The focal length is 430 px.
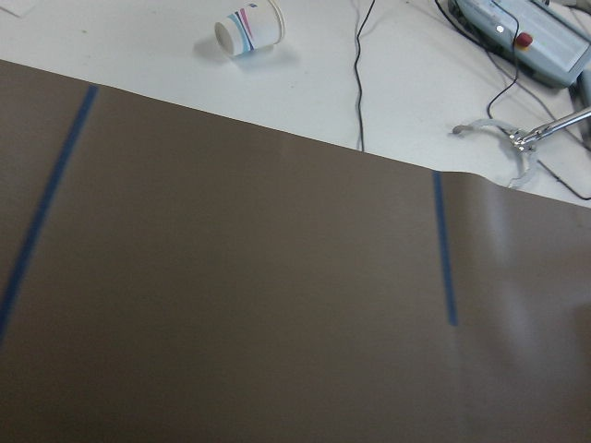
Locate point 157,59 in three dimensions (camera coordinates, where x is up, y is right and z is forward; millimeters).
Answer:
(232, -195, 604)

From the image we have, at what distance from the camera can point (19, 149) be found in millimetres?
390

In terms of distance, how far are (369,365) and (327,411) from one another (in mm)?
59

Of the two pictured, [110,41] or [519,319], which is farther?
[110,41]

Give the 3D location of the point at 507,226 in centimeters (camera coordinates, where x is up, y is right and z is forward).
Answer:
(-0.3, 25.8, 52.5)

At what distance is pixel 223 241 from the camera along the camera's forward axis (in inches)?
16.09

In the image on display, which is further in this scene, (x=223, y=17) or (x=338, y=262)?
(x=223, y=17)

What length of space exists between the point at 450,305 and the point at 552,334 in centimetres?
13.1

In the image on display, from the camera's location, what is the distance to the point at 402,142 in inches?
26.73

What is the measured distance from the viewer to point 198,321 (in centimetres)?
37.0

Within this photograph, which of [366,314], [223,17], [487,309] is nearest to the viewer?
[366,314]

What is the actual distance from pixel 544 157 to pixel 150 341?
2.429 ft

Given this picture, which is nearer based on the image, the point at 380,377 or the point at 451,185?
the point at 380,377

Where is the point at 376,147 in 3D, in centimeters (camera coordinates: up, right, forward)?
(11.8, 12.3, 66.0)

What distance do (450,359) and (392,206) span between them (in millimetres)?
171

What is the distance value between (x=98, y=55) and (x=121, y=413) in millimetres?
468

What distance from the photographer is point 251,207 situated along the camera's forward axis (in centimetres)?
43.3

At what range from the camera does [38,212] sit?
1.216ft

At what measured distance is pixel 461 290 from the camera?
46.3 cm

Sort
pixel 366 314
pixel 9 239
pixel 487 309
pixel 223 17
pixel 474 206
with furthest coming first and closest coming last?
1. pixel 223 17
2. pixel 474 206
3. pixel 487 309
4. pixel 366 314
5. pixel 9 239

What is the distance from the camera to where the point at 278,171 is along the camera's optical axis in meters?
0.462

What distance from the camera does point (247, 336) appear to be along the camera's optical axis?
1.235ft

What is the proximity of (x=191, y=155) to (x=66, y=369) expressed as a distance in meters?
0.223
